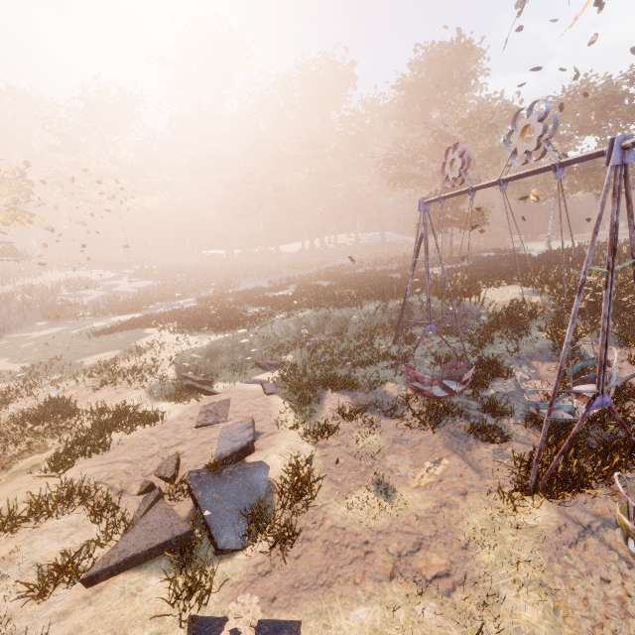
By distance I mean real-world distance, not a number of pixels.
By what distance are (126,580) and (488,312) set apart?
646 inches

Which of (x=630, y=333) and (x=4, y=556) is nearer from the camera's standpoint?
(x=4, y=556)

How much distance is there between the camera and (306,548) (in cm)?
568

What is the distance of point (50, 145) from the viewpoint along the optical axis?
1861 inches

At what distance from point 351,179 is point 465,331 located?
57.7 m

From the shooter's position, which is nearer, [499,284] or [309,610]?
[309,610]

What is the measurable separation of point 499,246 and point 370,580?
64880 mm

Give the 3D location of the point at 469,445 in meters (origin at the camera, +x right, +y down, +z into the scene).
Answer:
(3.83, 3.23, 7.98)

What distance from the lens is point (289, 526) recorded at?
5.92m

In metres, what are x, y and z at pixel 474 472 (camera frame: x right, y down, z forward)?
(3.49, 3.45, 7.05)

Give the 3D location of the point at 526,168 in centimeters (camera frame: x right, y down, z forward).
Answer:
(3178, -2272, 4831)

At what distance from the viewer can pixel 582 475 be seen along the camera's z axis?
6.03 m

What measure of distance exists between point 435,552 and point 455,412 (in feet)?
14.9

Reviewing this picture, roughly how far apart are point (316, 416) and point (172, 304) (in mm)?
27294

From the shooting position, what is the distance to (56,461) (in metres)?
8.34

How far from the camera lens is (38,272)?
46.0 meters

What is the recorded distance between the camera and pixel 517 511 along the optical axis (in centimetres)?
573

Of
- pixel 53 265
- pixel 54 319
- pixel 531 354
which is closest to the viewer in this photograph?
pixel 531 354

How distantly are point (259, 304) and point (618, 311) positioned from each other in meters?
20.9

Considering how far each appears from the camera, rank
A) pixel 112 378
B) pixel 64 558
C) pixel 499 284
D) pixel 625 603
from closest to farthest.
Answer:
pixel 625 603 < pixel 64 558 < pixel 112 378 < pixel 499 284

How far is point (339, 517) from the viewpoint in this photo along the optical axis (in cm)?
623

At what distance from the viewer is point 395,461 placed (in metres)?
7.81

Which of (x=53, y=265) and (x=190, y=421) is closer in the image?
(x=190, y=421)
